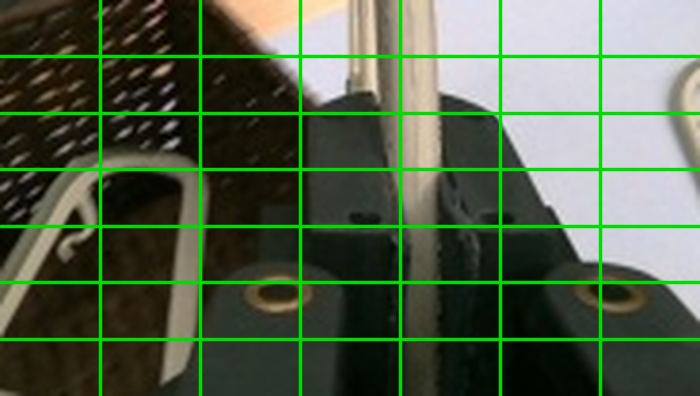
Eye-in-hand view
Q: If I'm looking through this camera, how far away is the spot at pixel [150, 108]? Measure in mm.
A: Measured from the camera, the spot at pixel [150, 108] is 362 mm away.
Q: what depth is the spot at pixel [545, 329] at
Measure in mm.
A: The spot at pixel [545, 329] has a depth from the camera of 74 mm.
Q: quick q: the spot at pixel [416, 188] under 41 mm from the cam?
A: No.
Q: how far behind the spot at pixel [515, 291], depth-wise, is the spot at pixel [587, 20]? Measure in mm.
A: Along the viewing axis, the spot at pixel [587, 20] lies beyond the spot at pixel [515, 291] by 428 mm.
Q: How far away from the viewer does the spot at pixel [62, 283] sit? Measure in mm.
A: From where the picture was taken, the spot at pixel [62, 283] is about 352 mm away.
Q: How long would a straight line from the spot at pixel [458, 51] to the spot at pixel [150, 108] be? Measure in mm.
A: Measured point to point, the spot at pixel [458, 51] and the spot at pixel [150, 108] are 198 mm apart.
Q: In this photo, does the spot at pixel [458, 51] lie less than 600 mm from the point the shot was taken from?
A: Yes.
